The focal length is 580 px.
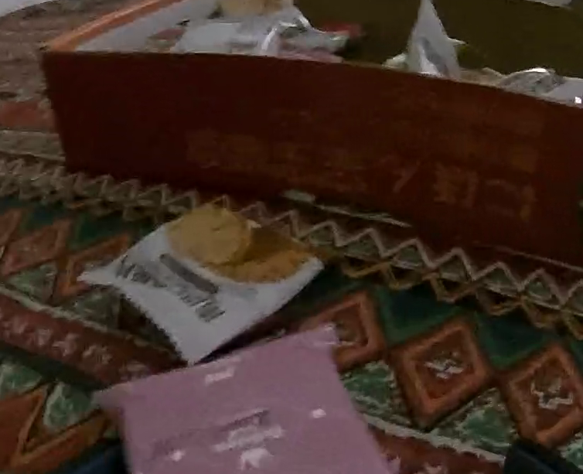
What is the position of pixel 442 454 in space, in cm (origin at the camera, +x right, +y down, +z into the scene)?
(4.3, 6.1, 15.1)

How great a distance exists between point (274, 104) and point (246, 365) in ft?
0.41

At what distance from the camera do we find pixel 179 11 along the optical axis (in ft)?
1.23

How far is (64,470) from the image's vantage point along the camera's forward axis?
0.10 m

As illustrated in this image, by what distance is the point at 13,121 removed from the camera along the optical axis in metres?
0.38

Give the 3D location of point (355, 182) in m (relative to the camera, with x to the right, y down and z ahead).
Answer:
(0.026, -0.023, 0.240)

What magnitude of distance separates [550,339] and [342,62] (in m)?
0.13

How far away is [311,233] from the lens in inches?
9.59

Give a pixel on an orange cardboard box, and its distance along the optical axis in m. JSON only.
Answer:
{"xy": [319, 129], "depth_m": 0.230}

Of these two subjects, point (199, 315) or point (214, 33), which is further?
point (214, 33)

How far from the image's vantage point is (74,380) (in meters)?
0.18

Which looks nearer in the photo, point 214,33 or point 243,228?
point 243,228

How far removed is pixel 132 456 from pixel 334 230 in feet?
0.49

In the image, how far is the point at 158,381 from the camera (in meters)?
0.13

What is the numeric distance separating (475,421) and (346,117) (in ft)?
0.41

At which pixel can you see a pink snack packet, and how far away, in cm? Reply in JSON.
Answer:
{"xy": [273, 462], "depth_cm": 11.5}

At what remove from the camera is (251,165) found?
10.04 inches

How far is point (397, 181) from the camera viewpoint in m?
0.23

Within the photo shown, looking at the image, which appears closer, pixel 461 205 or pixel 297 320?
pixel 297 320

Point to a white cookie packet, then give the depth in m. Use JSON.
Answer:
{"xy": [207, 284], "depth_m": 0.189}
